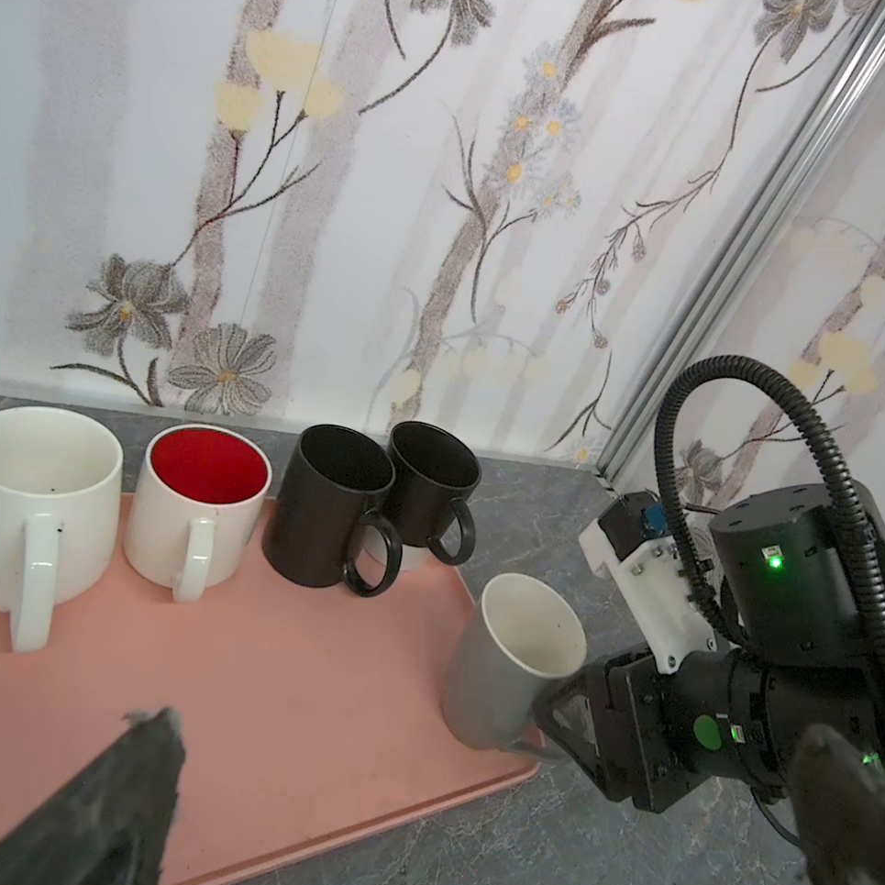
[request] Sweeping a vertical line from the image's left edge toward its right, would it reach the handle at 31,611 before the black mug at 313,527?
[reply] yes
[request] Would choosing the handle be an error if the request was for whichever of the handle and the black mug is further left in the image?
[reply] no
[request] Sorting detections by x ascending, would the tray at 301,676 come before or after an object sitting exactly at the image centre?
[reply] before
